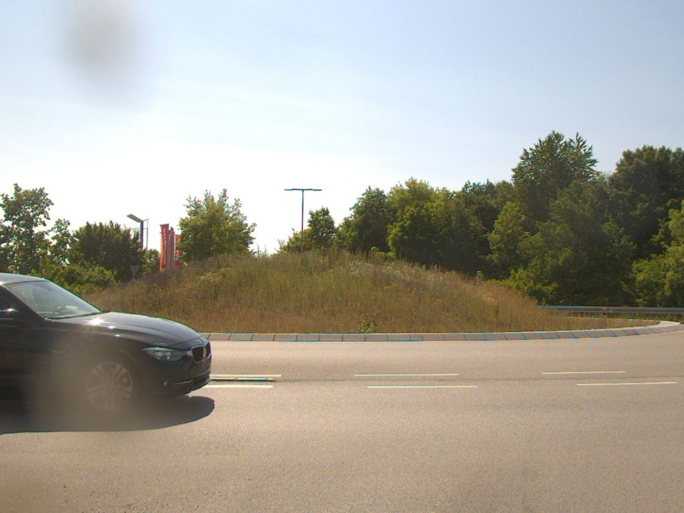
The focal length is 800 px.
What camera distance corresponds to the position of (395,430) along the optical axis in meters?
7.69

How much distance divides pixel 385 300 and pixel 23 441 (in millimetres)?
18065

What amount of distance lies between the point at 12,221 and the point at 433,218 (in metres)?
34.0

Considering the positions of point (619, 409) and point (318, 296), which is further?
point (318, 296)

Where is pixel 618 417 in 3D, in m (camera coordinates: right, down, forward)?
(2.92, 1.62, 8.30)

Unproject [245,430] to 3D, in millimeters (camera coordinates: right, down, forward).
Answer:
(-916, 1572, 7697)

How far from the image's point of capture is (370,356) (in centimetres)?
1463

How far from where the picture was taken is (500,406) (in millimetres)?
8999

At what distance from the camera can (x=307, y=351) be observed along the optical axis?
51.3 ft

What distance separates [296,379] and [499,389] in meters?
2.97

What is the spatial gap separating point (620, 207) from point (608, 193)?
7.83 ft

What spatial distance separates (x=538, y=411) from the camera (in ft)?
28.3

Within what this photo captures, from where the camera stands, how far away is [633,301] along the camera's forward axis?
4981cm

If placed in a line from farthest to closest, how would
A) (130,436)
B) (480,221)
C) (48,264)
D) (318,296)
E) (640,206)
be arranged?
(480,221)
(640,206)
(48,264)
(318,296)
(130,436)

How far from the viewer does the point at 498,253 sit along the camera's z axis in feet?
223

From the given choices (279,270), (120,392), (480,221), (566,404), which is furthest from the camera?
(480,221)

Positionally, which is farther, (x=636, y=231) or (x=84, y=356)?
(x=636, y=231)

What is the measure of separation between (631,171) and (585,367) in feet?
195

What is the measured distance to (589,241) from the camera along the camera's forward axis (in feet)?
178

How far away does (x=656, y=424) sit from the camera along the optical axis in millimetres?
7900

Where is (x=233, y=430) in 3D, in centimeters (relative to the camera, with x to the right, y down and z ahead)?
(-102, 157, 767)

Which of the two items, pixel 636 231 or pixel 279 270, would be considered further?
pixel 636 231

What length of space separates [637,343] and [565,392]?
857cm
